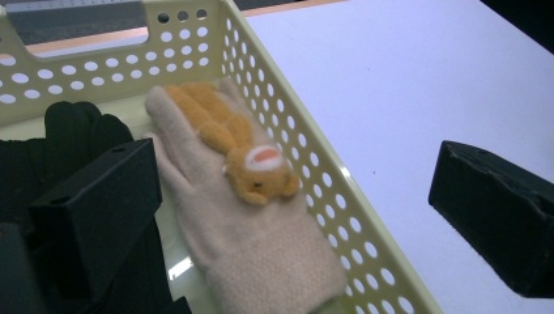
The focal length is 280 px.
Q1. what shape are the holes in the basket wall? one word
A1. Round

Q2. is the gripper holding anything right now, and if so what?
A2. No, nothing between the jaws

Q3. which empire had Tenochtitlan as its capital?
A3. The Aztec Empire

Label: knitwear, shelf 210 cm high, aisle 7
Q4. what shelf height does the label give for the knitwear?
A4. 210 cm

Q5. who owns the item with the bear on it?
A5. Can't tell from the photo

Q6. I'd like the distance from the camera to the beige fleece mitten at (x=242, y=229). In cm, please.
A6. 17.3 cm

